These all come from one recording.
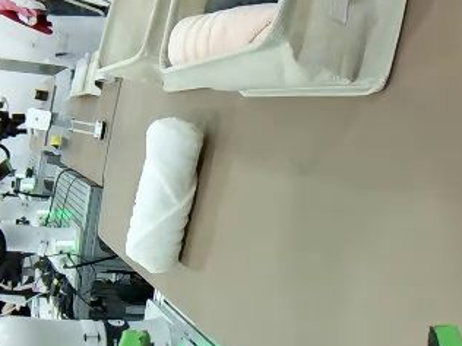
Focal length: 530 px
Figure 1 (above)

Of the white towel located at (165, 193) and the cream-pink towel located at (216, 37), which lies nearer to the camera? the cream-pink towel
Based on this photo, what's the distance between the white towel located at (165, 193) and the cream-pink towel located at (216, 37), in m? around 0.274 meters
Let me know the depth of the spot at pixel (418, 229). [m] around 0.389 meters
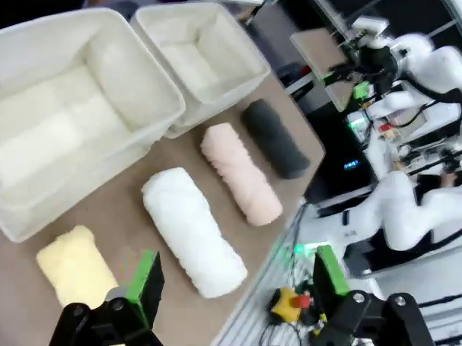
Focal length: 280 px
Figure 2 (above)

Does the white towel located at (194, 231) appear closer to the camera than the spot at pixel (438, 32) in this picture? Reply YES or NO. YES
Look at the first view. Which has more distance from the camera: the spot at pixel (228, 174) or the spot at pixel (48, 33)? the spot at pixel (48, 33)
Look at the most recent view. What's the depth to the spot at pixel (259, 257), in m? around 0.547 meters
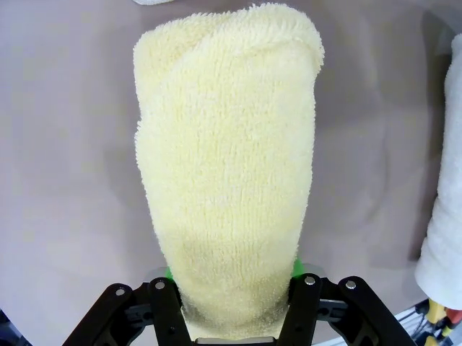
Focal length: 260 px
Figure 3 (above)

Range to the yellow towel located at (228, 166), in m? around 0.082 meters
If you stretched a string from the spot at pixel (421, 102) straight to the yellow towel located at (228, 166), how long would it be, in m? around 0.159 meters
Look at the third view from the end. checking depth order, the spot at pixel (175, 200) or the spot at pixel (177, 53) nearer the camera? the spot at pixel (177, 53)
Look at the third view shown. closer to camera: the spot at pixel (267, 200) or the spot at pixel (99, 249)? the spot at pixel (267, 200)
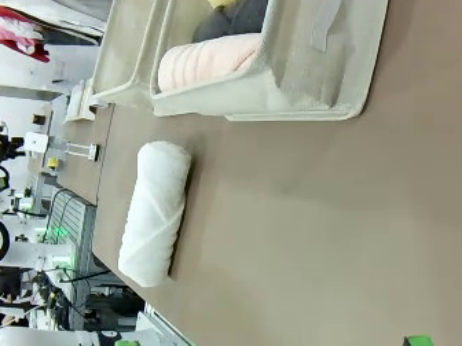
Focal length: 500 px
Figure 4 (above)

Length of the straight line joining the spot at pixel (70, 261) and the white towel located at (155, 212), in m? around 1.645 meters
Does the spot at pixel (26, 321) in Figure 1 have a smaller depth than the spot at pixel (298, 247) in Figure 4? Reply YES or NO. NO
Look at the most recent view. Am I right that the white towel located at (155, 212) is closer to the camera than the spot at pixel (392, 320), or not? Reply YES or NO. NO
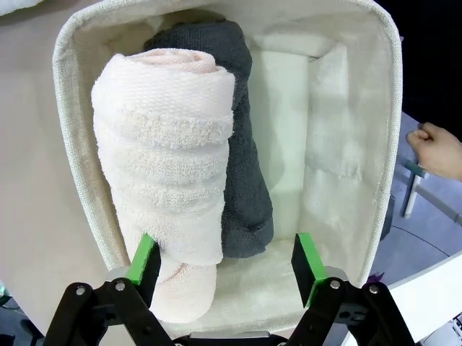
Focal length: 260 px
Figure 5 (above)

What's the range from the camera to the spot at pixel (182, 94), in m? around 0.098 meters
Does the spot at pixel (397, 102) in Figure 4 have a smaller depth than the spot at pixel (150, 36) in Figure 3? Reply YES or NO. NO
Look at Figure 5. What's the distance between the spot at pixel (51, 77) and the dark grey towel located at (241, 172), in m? around 0.217 meters
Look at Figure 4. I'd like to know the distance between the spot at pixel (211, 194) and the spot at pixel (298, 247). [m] around 0.219 meters
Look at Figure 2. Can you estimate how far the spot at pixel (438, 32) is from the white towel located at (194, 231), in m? around 4.063 meters
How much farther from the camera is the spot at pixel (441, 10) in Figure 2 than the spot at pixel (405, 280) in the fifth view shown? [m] 1.911 meters
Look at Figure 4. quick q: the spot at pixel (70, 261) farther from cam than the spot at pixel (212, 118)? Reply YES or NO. YES
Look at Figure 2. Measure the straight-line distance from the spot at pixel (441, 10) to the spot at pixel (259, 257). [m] around 3.977 meters
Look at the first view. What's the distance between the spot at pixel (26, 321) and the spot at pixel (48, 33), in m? around 4.531 meters
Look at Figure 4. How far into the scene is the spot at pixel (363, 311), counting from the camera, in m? around 0.405 meters
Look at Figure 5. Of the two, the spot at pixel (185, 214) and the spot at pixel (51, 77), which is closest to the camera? the spot at pixel (185, 214)
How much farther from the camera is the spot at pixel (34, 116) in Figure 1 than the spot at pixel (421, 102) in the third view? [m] 1.933 meters
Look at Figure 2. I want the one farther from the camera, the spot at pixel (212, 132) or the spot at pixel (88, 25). the spot at pixel (212, 132)
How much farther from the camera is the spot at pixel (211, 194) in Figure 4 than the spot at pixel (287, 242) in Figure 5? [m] 0.372 meters
